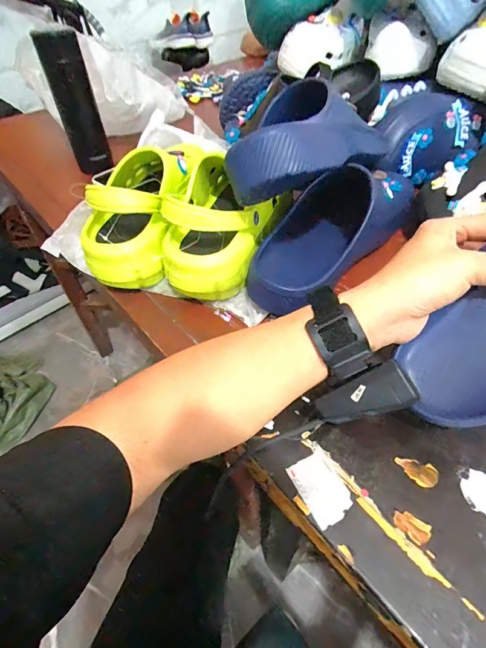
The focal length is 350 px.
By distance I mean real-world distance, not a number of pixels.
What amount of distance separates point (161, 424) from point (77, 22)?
165.2 centimetres

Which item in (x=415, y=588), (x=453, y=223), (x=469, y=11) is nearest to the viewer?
(x=415, y=588)

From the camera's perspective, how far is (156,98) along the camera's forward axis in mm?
754

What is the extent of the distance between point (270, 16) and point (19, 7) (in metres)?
1.596

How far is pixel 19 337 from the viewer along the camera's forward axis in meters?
1.523

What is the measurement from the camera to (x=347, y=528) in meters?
0.254

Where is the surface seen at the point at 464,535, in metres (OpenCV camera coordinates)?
(0.158, 0.151, 0.248)

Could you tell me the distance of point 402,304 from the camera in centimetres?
24.9

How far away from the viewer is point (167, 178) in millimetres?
418

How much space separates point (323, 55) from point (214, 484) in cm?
73.8

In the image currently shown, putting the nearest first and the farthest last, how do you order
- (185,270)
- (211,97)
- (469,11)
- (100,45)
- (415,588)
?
(415,588), (185,270), (469,11), (100,45), (211,97)

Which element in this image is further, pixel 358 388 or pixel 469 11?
pixel 469 11

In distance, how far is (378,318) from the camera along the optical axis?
0.253 metres

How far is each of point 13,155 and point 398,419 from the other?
1.085 m

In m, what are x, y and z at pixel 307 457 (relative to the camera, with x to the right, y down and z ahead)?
(0.053, 0.111, 0.288)

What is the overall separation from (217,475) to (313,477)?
14.17 inches

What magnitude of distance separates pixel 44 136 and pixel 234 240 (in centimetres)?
93.7

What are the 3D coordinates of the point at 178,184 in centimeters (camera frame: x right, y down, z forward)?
(-8.1, -17.5, 43.7)

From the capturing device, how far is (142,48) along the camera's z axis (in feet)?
5.741

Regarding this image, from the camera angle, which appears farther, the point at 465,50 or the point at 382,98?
the point at 382,98

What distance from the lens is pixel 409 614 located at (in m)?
0.222

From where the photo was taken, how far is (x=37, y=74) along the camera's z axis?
2.156ft
